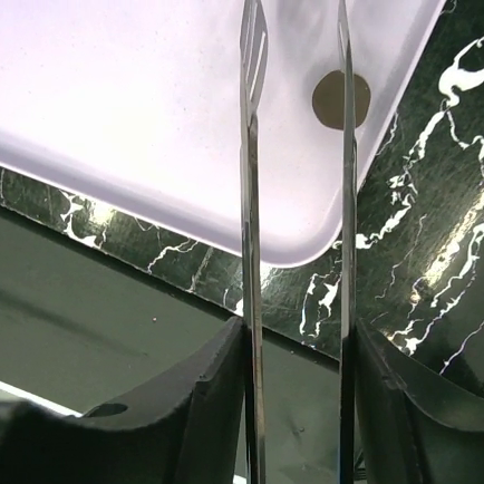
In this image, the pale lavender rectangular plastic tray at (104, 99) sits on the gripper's left.
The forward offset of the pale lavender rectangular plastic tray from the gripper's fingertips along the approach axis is 13.8 cm.
